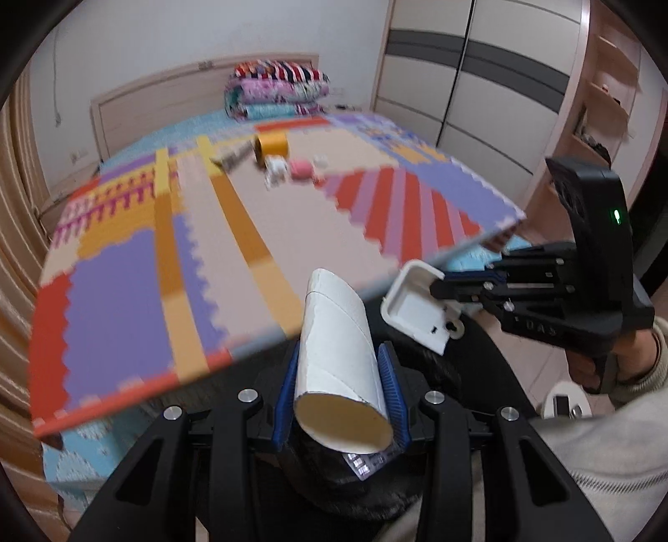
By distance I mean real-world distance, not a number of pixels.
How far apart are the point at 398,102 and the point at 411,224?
2257mm

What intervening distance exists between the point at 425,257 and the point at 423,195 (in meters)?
0.140

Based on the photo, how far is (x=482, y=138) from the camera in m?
1.410

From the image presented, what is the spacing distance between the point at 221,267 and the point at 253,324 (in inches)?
2.79

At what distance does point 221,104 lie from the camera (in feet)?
4.683

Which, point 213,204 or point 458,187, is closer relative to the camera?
point 213,204

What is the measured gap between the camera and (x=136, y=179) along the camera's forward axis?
0.304 metres

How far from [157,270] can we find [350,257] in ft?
0.643

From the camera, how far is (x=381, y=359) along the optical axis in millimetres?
109

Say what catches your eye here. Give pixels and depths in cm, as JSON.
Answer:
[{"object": "tray", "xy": [413, 309], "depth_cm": 19.5}, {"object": "dark bin", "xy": [367, 488], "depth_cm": 29.1}, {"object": "colourful foam puzzle mat", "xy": [258, 234], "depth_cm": 25.4}, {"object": "white cardboard tube", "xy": [338, 353], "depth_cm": 9.7}, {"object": "orange tape roll", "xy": [270, 145], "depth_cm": 31.5}]

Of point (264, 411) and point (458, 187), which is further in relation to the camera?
point (458, 187)

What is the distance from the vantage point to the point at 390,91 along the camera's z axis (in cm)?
184.2

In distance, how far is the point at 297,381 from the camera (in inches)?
3.48

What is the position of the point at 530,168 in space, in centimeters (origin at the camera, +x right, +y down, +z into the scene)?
(123.8, -76.5, 121.1)

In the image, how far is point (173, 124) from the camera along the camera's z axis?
1.301 metres

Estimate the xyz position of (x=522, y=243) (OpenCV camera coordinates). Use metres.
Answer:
(0.728, -0.169, 0.836)

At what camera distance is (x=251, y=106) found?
1250mm

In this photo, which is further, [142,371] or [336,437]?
[142,371]
